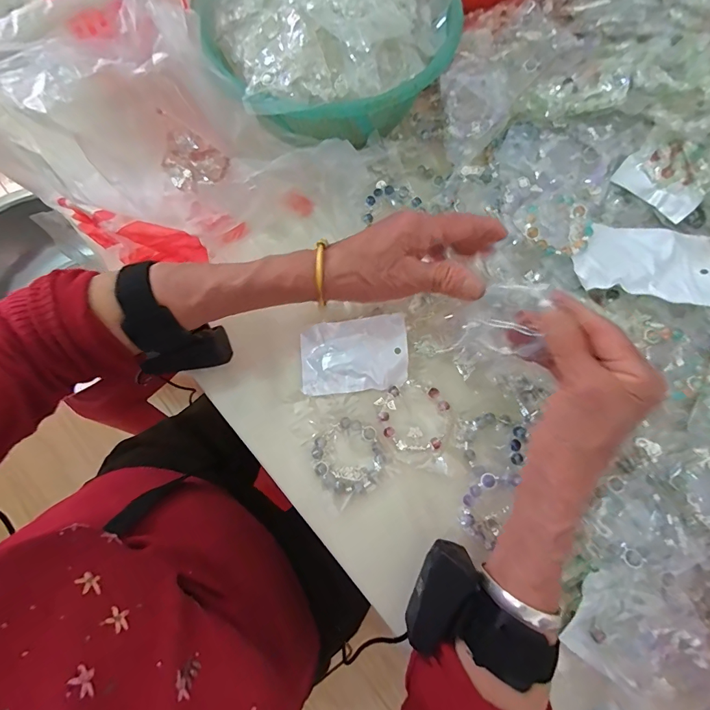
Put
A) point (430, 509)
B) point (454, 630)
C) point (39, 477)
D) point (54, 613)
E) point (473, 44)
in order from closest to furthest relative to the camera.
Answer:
point (54, 613) < point (454, 630) < point (430, 509) < point (473, 44) < point (39, 477)

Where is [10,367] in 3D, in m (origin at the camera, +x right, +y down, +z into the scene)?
(-0.216, 0.008, 0.240)

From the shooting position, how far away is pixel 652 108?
1.156 feet

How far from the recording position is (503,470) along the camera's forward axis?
0.315 meters

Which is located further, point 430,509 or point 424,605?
point 430,509

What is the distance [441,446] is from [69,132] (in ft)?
1.219

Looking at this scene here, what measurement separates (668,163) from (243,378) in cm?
44.4

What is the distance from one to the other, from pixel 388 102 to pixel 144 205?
224 mm

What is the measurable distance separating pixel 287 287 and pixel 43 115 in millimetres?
207

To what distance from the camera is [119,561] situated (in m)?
0.268

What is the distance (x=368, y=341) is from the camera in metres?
0.344

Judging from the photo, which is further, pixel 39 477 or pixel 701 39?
pixel 39 477

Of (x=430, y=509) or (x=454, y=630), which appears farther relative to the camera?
(x=430, y=509)

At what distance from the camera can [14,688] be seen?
0.174 meters

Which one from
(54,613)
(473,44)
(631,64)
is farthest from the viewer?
(473,44)

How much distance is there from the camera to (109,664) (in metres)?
0.208

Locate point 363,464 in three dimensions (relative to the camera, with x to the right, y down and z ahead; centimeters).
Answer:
(0.7, 9.2, 32.4)

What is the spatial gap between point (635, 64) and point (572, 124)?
74mm

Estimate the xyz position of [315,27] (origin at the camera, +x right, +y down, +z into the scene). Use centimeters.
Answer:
(-3.1, -26.1, 30.6)

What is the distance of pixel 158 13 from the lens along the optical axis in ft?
0.832

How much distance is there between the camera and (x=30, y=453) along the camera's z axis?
70.5cm

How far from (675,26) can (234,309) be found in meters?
0.492

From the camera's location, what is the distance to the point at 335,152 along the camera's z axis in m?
0.320
